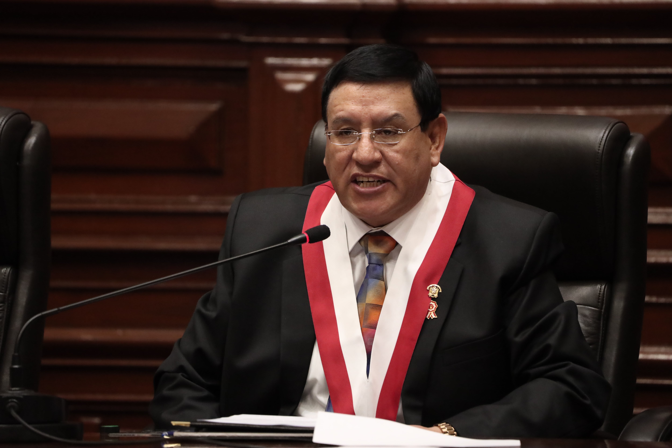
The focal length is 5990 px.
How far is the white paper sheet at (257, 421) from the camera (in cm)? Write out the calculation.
Edge pixels: (203, 419), (315, 424)
Actual size ≈ 16.6 cm
Size in pixels = √((315 - 203)² + (424 - 419)²) = 112 px
Depth = focal length × actual size / size in pixels = 5990 × 16.6 / 112 = 887.8 cm
